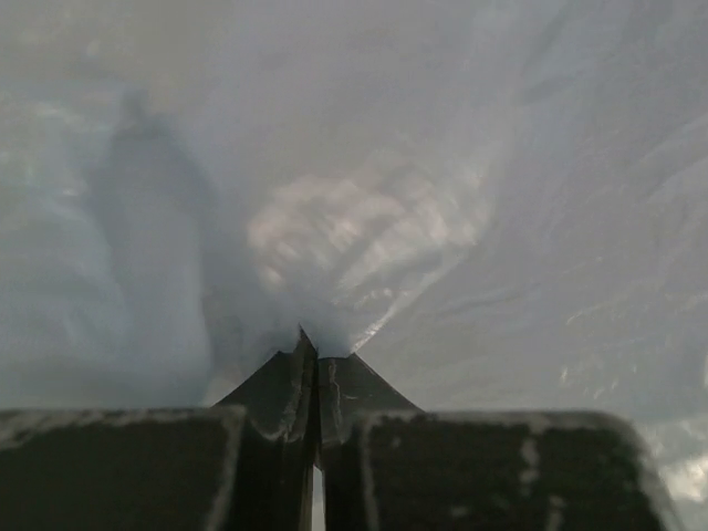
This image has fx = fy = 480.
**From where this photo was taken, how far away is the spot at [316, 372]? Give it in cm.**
10.0 centimetres

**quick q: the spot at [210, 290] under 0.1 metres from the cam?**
No

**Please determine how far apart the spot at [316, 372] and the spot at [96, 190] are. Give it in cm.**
9.9 centimetres

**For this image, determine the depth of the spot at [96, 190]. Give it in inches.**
5.8 inches

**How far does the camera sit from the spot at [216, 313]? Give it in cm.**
14.3 centimetres

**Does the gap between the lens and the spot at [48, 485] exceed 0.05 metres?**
No

